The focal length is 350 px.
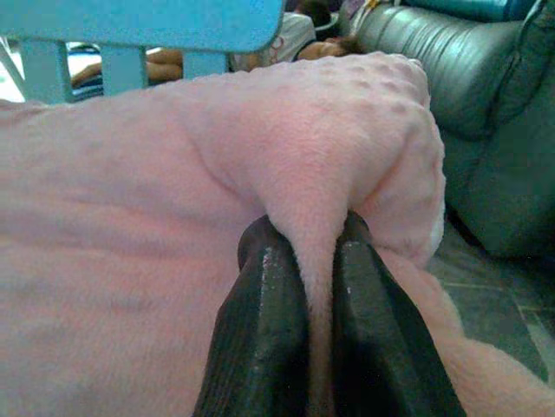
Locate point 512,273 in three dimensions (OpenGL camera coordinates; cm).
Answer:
(50.3, -14.1, -75.0)

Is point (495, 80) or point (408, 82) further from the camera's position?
point (495, 80)

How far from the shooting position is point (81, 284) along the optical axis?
4.01 inches

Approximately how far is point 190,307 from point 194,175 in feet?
0.141

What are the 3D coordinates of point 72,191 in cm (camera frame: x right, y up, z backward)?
(-7.6, 0.6, -12.8)

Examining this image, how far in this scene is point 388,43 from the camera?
100.6 centimetres

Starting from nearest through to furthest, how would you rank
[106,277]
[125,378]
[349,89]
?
1. [125,378]
2. [106,277]
3. [349,89]

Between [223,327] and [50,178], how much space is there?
0.375ft

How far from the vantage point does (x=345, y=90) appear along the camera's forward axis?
0.396 feet

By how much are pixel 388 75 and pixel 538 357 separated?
65.0 centimetres

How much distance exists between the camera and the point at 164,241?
11.0 cm

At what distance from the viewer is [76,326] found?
0.091 metres

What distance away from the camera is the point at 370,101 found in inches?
4.66

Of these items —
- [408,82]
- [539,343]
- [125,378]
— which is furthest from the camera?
[539,343]

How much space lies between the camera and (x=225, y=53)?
36.1 centimetres

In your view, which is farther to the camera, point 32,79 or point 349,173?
point 32,79

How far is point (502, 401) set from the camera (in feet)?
0.226

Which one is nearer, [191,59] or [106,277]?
[106,277]

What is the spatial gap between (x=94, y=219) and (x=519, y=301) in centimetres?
80.7

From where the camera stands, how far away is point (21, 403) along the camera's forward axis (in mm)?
79

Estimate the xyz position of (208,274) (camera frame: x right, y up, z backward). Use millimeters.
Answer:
(-20, -20, -102)

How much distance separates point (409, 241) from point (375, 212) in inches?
1.03
